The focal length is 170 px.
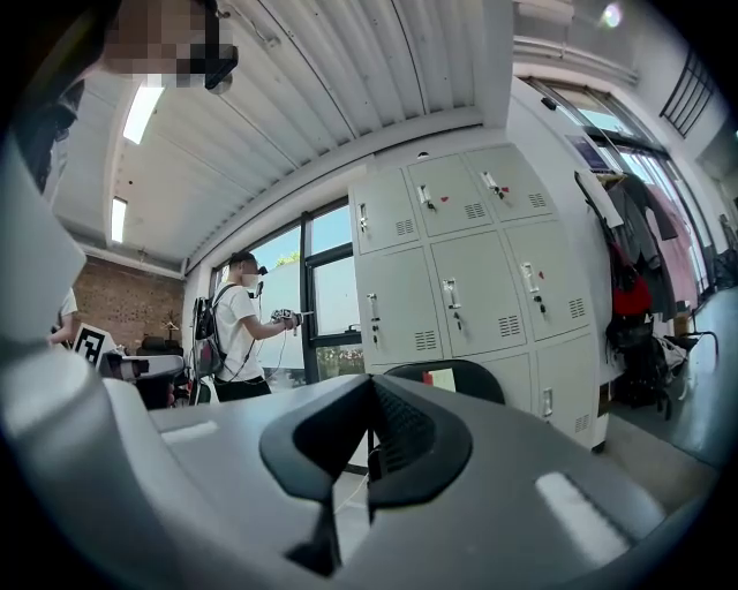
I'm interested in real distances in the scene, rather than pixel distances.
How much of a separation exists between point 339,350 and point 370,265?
3.567ft

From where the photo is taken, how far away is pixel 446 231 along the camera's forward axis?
61.4 centimetres

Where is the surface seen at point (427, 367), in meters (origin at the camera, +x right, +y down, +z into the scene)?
(0.175, 0.253, 0.529)

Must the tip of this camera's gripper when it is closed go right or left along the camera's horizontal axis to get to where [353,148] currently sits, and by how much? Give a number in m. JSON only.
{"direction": "left", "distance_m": 0.191}

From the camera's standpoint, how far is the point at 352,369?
1439 mm

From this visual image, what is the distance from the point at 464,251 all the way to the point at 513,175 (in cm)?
45.2

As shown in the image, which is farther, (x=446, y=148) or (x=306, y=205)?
(x=306, y=205)

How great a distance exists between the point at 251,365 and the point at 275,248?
69.75 inches

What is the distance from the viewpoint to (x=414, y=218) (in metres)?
0.668

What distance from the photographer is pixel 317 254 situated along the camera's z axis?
68.06 inches

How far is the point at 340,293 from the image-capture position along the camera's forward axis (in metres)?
1.596

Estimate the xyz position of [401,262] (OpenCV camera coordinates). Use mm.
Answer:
(107, -106, 652)

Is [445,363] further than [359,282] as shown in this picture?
No

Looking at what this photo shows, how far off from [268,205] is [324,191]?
77.5cm

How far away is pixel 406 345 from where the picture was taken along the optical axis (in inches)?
23.11

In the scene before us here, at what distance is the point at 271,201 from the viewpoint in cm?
177.2

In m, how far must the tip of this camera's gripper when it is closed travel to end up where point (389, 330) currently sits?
0.523

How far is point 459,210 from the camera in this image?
2.001 ft

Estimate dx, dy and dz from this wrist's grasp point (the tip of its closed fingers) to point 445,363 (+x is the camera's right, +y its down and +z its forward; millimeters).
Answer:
(237, 184, 405)

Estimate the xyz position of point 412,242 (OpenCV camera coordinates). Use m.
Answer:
(0.149, -0.183, 0.652)

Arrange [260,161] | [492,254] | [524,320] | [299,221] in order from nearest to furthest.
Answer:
[524,320], [492,254], [260,161], [299,221]

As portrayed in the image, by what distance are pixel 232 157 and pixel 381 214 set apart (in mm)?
1892

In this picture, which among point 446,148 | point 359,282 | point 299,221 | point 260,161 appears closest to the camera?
point 359,282

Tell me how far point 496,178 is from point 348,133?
4.938 feet

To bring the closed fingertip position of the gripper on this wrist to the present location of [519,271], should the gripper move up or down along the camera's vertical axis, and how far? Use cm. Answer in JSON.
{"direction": "up", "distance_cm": 11.7}

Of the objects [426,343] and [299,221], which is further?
[299,221]

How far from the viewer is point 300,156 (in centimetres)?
149.0
